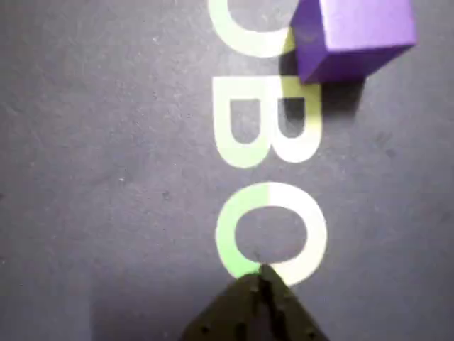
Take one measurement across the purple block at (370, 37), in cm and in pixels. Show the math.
True size ≈ 3.1 cm
Endpoints: (294, 41), (415, 36)
Apparent size = √((415 - 294)² + (41 - 36)²) = 121 px
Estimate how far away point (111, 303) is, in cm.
8.2
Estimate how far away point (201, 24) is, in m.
0.078
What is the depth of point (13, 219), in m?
0.080
